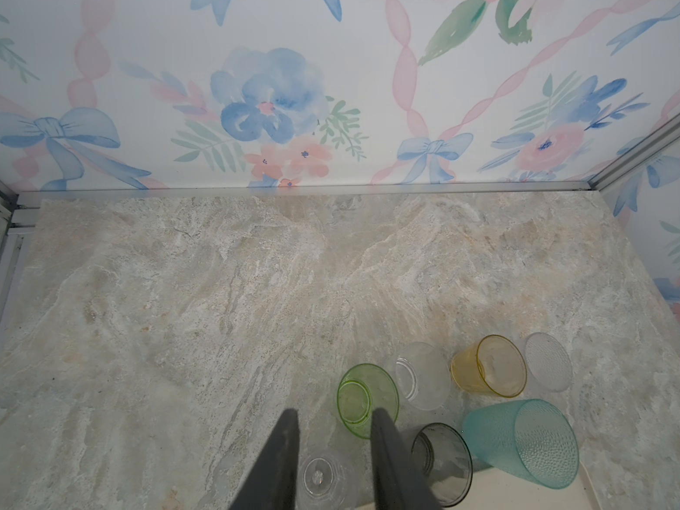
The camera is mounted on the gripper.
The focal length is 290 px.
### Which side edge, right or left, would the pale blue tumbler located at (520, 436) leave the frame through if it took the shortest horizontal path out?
right

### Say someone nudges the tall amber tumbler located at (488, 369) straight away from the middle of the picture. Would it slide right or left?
right

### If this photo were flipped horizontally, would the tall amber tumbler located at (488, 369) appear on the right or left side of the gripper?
left

